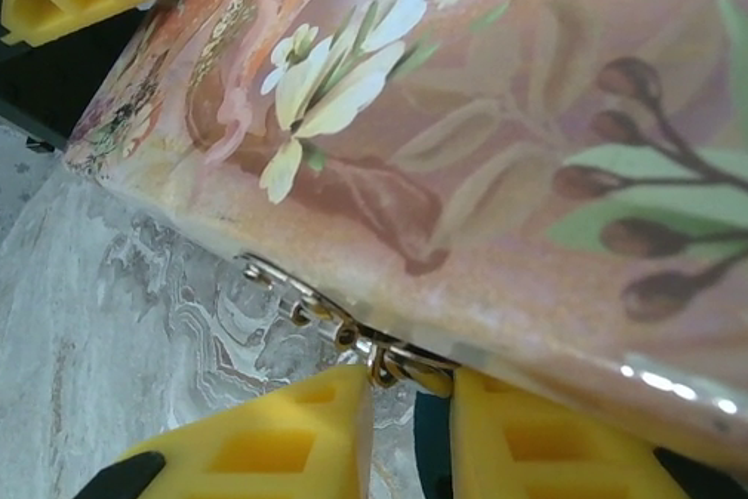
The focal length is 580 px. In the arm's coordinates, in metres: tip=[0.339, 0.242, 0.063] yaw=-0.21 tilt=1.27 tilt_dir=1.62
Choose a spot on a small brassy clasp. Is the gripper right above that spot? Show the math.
Small brassy clasp: at (387, 366)
Where the gripper would land: (406, 388)
Error right in the image ~ 0.006 m, after correcting for the viewing angle (in raw pixels, the point is left of the landing spot)
Error up in the image ~ -0.002 m
Image right, in the arm's axes = (cos(yaw), sin(yaw)) = (cos(-0.21), sin(-0.21)) = (0.978, -0.208)
Image up, in the arm's axes = (-sin(yaw), cos(yaw)) = (0.208, 0.978)
Move = error right * image right + error up * image up = 0.006 * (0.978, -0.208) + (-0.002) * (0.208, 0.978) = (0.005, -0.003) m
Goal = tip + move = (0.339, 0.242) + (0.005, -0.003) = (0.344, 0.239) m
Length of the move = sqrt(0.005**2 + (-0.003)**2) = 0.006 m
Lined up (within 0.02 m)? 0.006 < 0.02, so yes
